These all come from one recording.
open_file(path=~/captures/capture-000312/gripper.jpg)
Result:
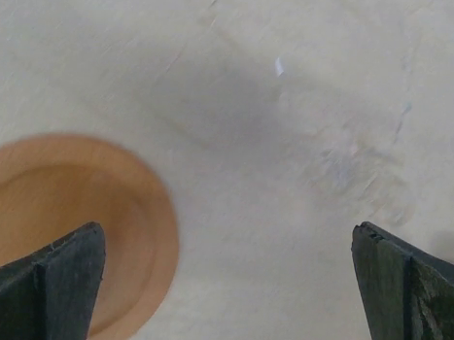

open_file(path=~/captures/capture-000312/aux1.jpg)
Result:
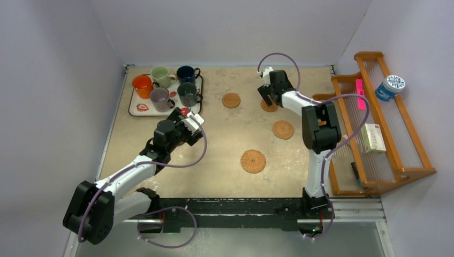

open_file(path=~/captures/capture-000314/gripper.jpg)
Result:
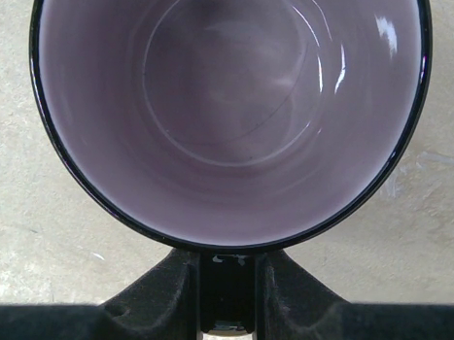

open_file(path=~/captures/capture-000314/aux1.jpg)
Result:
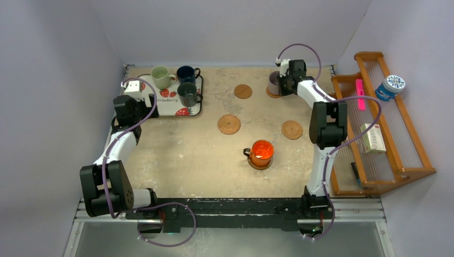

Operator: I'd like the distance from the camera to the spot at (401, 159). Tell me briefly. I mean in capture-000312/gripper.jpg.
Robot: Estimated at 244 millimeters.
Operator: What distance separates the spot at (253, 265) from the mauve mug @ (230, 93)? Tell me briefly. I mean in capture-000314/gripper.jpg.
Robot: Around 86 millimeters, point to point.
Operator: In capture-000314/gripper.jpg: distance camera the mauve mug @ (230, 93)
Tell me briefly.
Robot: Roughly 172 millimeters from the viewpoint.
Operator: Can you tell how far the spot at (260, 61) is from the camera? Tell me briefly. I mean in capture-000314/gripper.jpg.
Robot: 170 millimeters.
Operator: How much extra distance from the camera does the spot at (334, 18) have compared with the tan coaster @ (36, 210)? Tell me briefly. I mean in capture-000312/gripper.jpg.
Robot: That's about 56 millimeters.
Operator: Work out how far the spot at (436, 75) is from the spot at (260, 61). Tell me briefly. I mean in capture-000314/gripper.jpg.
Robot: It comes to 85 millimeters.
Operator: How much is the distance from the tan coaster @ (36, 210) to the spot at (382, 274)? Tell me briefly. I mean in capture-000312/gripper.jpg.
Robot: It comes to 119 millimeters.
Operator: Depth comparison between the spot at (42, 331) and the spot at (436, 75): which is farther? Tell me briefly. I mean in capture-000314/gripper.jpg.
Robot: That's the spot at (436, 75).
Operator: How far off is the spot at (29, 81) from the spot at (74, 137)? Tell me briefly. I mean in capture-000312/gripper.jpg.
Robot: Around 24 millimeters, point to point.
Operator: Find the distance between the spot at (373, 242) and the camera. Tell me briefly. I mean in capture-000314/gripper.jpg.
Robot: Its depth is about 201 millimeters.
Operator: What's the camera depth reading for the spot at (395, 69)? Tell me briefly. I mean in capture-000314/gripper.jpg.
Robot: The depth is 105 millimeters.
